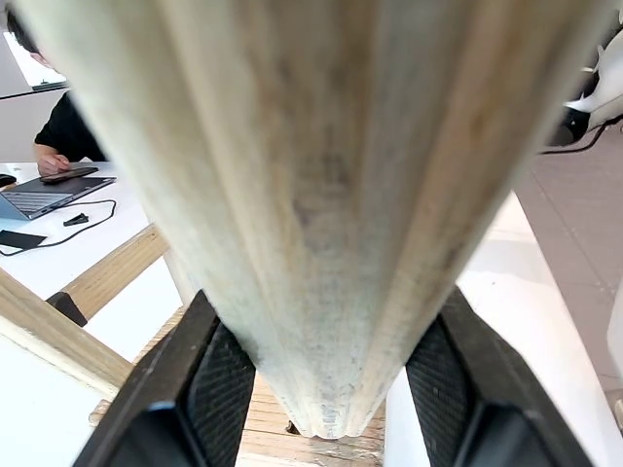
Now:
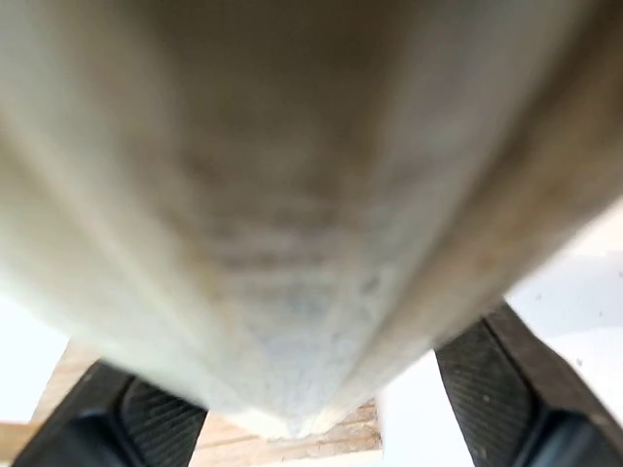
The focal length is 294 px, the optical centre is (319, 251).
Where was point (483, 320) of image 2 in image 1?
on the gripper
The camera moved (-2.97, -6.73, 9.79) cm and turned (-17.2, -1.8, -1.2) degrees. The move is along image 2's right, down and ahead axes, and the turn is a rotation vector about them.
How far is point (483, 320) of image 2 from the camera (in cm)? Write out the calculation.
Same point in image 1: it moves with the camera, so can't triangulate
Depth by eye ≈ 5.4 cm
